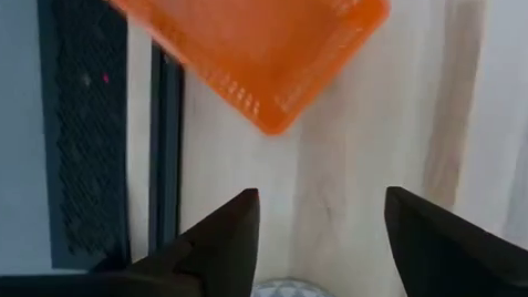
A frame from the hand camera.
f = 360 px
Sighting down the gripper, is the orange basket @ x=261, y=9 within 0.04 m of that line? no
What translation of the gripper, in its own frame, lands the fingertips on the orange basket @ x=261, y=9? left 0.031 m / up 0.057 m / forward 0.191 m
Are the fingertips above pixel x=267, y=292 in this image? yes
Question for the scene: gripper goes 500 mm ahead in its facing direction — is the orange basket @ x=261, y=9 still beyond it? no
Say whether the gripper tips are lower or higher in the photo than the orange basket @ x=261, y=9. lower
